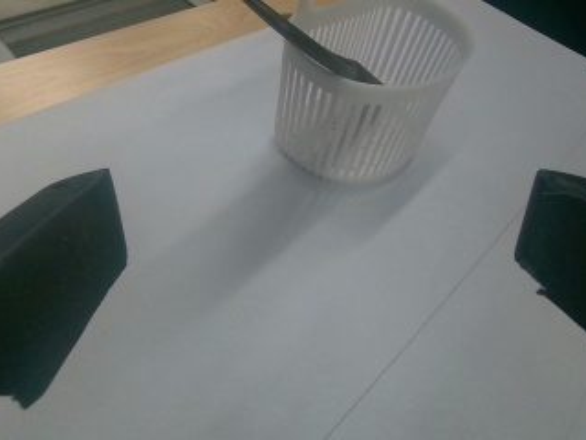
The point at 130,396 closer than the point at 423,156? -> yes
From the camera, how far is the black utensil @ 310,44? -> 215 millimeters
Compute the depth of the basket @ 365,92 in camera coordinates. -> 220 millimeters
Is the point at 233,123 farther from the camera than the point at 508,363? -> yes
